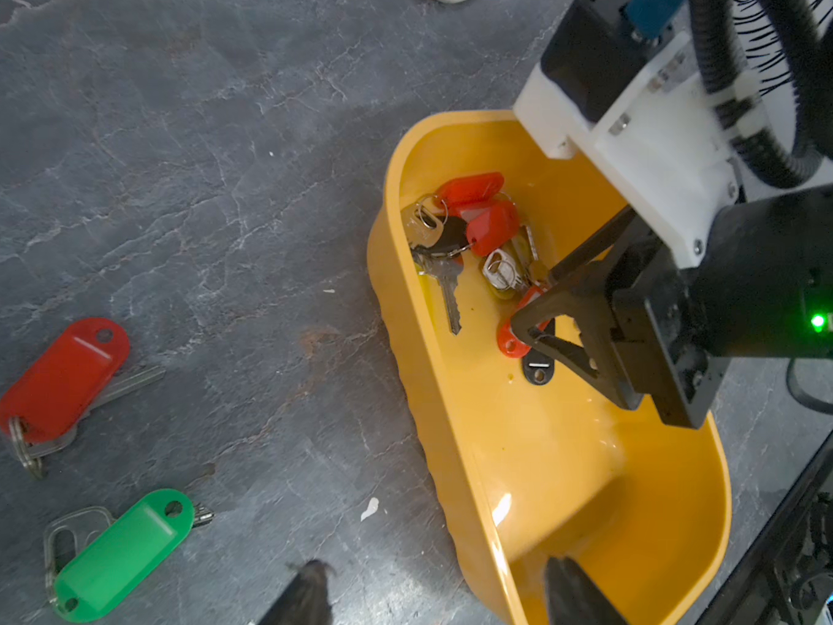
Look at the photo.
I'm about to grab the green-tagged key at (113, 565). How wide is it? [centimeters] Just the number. 2.2
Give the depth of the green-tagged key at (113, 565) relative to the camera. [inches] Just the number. 6.0
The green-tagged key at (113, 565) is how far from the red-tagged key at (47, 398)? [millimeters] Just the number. 63
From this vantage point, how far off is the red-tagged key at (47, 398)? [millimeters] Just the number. 152
